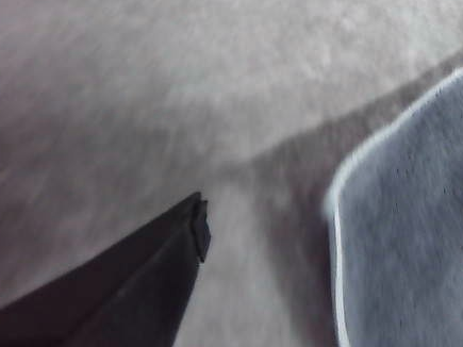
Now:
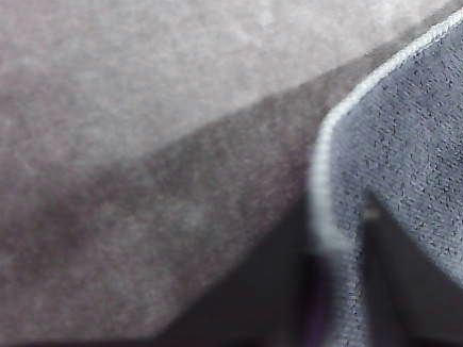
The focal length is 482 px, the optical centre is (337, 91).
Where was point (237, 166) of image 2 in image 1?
[308, 167]
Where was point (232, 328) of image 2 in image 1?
on the gripper
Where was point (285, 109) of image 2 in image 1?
[339, 127]
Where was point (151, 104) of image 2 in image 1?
[254, 120]
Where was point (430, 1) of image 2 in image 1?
[445, 48]
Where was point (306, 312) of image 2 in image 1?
on the gripper
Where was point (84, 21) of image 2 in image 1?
[216, 62]
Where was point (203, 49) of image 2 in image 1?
[286, 82]
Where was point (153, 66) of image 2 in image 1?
[256, 93]
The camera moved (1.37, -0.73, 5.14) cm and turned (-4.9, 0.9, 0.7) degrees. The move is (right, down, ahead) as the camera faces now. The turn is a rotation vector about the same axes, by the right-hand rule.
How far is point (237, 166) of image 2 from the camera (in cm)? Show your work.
In image 1: (308, 167)
Lens distortion: small
Without the rotation = (308, 167) rotated by (4.9, -0.9, -0.7) degrees = (301, 126)
Disparity in x = 301 − 237 = 64 px
Pixels from centre = 301 − 337 = -36 px
Depth = (focal length × move right − pixels from centre × move ahead) / disparity = (482 × 1.37 − (-36) × 5.14) / 64 = (660.34 − (-185.04)) / 64 = 845.38 / 64 = 13.2 cm
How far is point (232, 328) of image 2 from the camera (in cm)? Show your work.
In image 1: it moves with the camera, so can't triangulate
Estimated depth ≈ 7.0 cm
